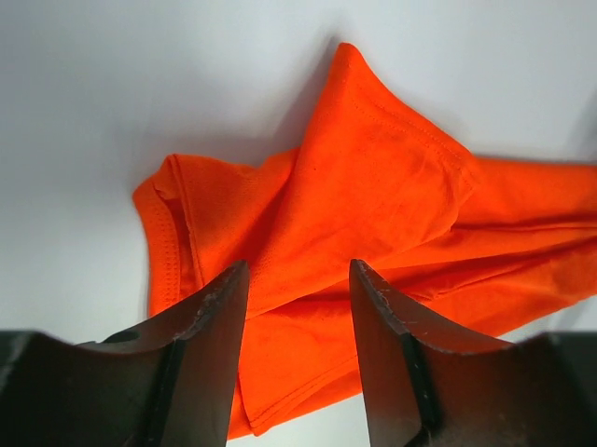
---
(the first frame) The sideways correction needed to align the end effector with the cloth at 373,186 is five centimetres right.
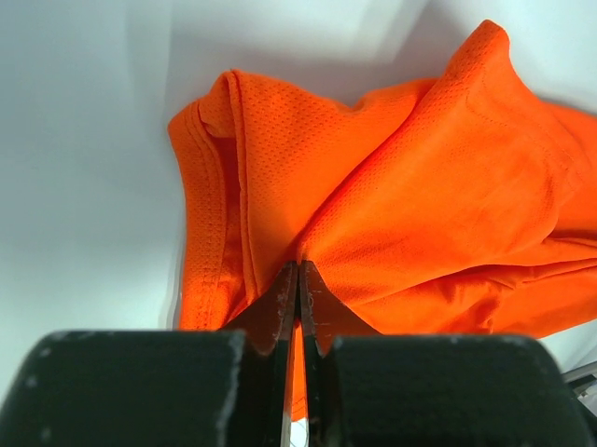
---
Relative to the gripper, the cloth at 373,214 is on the right.
